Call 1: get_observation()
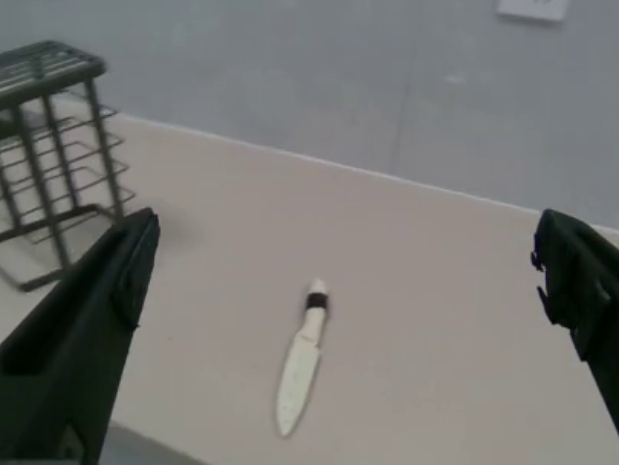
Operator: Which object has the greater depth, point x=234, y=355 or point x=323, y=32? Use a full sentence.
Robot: Measured from the camera, the farther of point x=234, y=355 and point x=323, y=32 is point x=323, y=32.
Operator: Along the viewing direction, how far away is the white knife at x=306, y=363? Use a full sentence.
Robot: Judging by eye, the white knife at x=306, y=363 is 441 mm from the camera.
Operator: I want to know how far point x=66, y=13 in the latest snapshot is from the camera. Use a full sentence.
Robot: Along the camera's viewing axis, point x=66, y=13 in the latest snapshot is 914 mm out.
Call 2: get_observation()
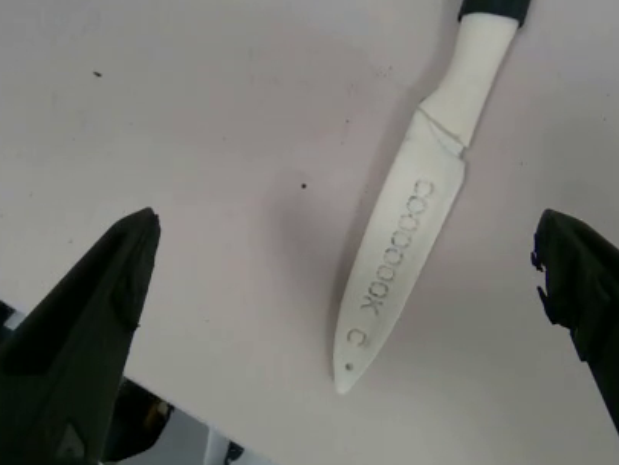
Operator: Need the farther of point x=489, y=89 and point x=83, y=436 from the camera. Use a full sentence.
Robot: Of point x=489, y=89 and point x=83, y=436, the one sitting further away is point x=489, y=89.
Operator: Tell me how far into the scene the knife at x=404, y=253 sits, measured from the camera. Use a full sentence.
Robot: The distance from the camera to the knife at x=404, y=253 is 185 mm.
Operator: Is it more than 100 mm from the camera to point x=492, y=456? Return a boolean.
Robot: true
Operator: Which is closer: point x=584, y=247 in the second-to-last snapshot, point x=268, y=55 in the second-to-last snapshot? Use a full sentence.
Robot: Of point x=584, y=247 in the second-to-last snapshot and point x=268, y=55 in the second-to-last snapshot, nearest the camera position is point x=584, y=247 in the second-to-last snapshot.
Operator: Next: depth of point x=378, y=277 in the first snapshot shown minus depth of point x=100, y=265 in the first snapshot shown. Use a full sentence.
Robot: From the camera, point x=378, y=277 in the first snapshot shown is more distant than point x=100, y=265 in the first snapshot shown by 463 mm.
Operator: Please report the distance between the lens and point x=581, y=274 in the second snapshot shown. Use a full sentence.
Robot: In camera coordinates, point x=581, y=274 in the second snapshot shown has a depth of 102 mm.
